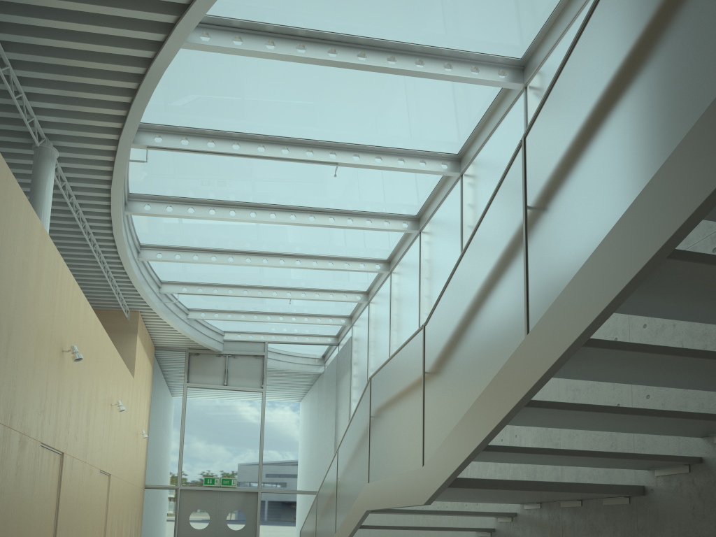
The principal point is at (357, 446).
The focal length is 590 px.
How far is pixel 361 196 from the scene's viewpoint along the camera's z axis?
8.81 meters

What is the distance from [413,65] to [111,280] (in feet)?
22.3

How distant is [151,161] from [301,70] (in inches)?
101

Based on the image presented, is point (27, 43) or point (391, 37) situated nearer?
point (27, 43)

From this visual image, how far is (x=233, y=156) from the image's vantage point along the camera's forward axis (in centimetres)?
723

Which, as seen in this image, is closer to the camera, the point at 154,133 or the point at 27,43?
the point at 27,43

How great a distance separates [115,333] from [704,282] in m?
11.8

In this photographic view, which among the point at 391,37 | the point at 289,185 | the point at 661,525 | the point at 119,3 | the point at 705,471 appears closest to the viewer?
the point at 705,471

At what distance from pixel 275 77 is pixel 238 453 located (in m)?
10.1

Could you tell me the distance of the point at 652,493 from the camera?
13.3ft

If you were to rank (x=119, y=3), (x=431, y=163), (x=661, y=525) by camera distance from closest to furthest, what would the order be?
(x=661, y=525), (x=119, y=3), (x=431, y=163)

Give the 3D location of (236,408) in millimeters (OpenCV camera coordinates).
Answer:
(-3131, -971, 15333)

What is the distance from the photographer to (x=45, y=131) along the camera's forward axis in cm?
623

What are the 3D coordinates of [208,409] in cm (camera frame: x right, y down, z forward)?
(-381, -94, 1517)

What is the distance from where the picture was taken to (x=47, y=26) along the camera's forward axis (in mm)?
4867

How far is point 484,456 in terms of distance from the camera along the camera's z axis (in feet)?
11.6

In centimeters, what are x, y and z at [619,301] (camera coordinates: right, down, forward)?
(91, -51, 208)

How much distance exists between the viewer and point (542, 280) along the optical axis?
258 centimetres

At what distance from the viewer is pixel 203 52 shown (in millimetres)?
5859

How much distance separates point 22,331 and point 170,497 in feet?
31.8

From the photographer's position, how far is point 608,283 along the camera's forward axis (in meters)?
2.10

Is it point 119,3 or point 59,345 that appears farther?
point 59,345

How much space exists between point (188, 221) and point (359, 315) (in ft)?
16.9
